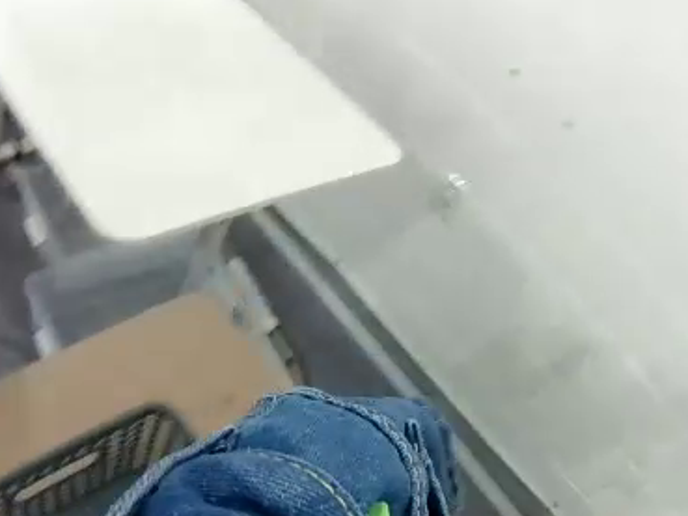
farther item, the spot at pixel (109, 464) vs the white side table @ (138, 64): white side table @ (138, 64)
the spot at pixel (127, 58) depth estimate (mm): 1102
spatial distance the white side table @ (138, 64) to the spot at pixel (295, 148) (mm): 314
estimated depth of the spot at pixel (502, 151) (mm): 1624
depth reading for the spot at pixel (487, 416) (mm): 1899
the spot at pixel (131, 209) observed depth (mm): 866
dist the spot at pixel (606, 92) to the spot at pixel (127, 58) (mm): 988
